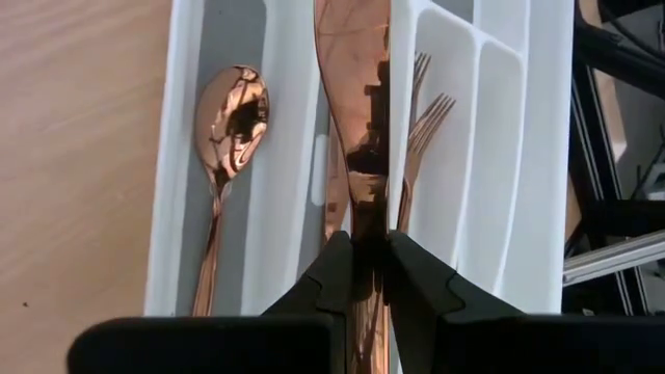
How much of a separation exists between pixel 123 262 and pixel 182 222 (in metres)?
0.030

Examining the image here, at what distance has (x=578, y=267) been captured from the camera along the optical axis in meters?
0.361

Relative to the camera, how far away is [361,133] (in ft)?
0.306

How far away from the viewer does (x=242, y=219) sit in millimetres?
172

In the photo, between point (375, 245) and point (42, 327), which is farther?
point (42, 327)

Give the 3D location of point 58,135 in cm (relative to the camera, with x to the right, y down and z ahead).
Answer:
(-11.2, -2.2, 13.5)

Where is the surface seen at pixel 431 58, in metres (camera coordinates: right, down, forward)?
(0.065, -0.088, 0.224)

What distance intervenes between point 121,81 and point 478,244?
25.6 centimetres

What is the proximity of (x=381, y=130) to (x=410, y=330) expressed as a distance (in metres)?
0.051

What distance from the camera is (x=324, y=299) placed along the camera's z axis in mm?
62

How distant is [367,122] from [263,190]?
0.097m

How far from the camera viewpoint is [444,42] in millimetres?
218

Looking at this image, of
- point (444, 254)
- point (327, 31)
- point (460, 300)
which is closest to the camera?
point (460, 300)

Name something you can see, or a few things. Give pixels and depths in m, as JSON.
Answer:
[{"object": "copper knife", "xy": [353, 115], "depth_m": 0.093}, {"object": "spoon", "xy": [230, 115], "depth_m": 0.150}]

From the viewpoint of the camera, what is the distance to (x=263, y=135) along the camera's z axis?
162mm

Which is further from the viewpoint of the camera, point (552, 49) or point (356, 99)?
point (552, 49)

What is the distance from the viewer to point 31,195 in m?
0.131

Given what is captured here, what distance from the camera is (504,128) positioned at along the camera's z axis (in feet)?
0.847
